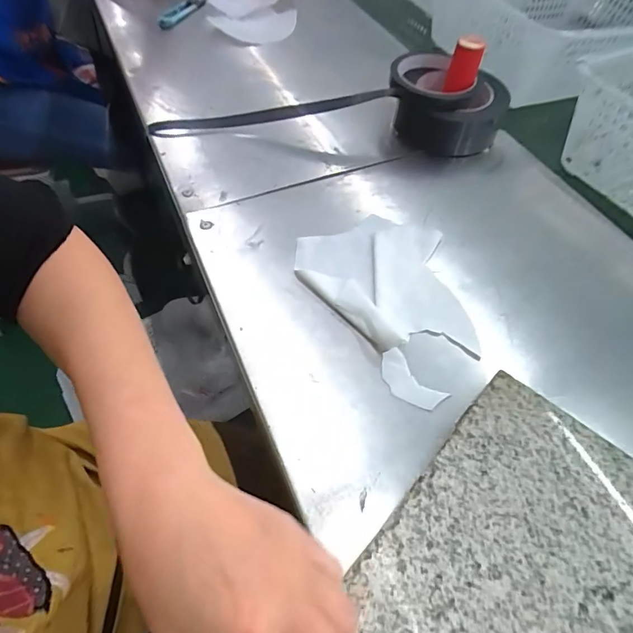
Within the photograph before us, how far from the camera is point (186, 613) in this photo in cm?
17.0

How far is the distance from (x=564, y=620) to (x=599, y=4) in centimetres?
103.6

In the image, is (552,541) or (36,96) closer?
(552,541)

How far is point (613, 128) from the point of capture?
47.6 centimetres

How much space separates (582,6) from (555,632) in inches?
41.04

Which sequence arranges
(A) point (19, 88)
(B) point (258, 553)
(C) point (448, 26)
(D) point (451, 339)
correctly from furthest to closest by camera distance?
(C) point (448, 26) → (A) point (19, 88) → (D) point (451, 339) → (B) point (258, 553)

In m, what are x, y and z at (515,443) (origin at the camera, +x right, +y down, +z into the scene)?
(0.132, 0.084, 0.286)

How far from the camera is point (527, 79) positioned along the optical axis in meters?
0.602

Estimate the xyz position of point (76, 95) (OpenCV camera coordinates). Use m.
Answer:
(-0.482, -0.444, 0.868)

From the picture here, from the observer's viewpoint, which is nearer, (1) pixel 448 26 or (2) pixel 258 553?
(2) pixel 258 553

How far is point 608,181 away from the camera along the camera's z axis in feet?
1.659

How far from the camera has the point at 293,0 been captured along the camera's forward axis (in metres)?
0.791

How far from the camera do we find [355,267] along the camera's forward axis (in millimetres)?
392

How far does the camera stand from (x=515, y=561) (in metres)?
0.246

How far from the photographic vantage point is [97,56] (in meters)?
0.982

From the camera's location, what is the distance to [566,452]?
283 mm

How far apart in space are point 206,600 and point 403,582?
0.120 m

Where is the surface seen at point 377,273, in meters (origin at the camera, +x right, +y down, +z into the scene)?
(0.055, -0.039, 0.389)

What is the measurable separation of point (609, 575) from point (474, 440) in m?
0.098

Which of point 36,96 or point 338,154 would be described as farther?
point 36,96

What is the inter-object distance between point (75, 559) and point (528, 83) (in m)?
0.739

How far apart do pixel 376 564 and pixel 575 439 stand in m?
0.157

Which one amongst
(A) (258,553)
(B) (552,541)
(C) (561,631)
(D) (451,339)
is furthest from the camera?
(D) (451,339)
